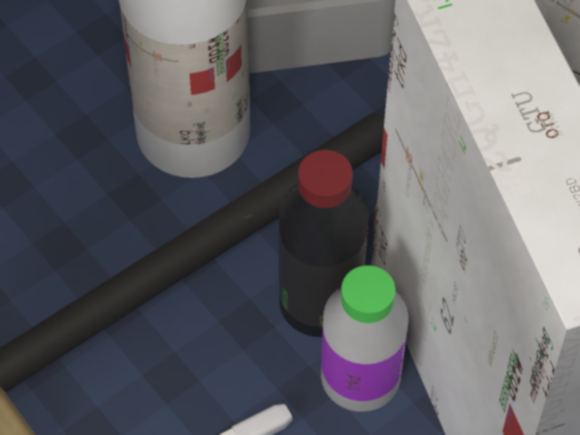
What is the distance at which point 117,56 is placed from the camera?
4.113 feet

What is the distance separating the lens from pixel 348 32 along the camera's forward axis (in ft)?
4.02

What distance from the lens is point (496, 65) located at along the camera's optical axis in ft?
2.92

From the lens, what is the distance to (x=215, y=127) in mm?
1161

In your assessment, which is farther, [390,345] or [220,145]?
[220,145]

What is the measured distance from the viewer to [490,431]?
1.01 m

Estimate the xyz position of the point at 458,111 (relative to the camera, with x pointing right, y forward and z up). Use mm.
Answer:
(81, 883, 51)

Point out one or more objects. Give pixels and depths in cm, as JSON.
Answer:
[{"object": "bottle", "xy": [319, 238], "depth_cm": 104.9}]

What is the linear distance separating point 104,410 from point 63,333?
53 millimetres

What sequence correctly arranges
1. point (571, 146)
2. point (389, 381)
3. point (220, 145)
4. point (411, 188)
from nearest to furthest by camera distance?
point (571, 146), point (411, 188), point (389, 381), point (220, 145)

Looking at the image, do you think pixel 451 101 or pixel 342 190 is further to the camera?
pixel 342 190

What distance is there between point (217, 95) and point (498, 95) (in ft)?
0.95

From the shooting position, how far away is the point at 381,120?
3.932ft

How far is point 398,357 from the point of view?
3.541 ft

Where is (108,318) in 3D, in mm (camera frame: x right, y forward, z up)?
(-112, 1134, -62)

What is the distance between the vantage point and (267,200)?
3.836 ft

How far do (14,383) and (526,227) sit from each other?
398mm

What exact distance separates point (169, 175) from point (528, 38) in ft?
1.22
